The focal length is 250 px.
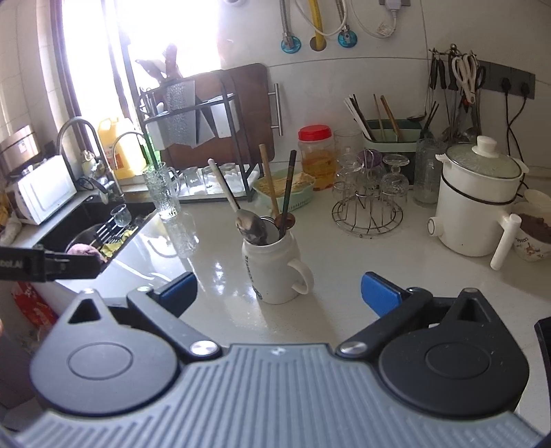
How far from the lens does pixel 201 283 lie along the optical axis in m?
0.474

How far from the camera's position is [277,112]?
67.3 cm

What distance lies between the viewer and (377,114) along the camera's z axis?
644mm

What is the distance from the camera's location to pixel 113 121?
2.893 ft

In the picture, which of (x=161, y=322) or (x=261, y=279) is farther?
(x=261, y=279)

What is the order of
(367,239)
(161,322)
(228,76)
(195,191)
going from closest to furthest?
(161,322) < (367,239) < (228,76) < (195,191)

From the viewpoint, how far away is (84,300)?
0.065 meters

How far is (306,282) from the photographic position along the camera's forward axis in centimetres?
35.2

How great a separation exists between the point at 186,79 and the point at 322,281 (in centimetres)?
56.4

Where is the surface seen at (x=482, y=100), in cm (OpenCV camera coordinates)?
(58.7, -32.0, 50.8)

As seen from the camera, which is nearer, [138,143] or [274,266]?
[274,266]

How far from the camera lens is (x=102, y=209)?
965 millimetres

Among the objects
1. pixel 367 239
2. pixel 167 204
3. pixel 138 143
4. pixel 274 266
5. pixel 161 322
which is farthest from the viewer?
pixel 138 143

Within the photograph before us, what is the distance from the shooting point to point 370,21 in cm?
50.0

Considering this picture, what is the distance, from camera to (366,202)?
23.98 inches

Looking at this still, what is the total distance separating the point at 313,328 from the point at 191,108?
572 mm

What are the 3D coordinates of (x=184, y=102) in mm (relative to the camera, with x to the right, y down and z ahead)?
(-248, -284, 591)

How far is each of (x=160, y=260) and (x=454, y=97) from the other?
0.829m

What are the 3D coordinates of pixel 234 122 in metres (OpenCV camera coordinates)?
(-0.117, -0.234, 0.635)

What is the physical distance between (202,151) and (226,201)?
0.589 ft

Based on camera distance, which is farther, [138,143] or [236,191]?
[138,143]

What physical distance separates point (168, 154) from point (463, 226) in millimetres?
825

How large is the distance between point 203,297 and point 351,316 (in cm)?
26.5
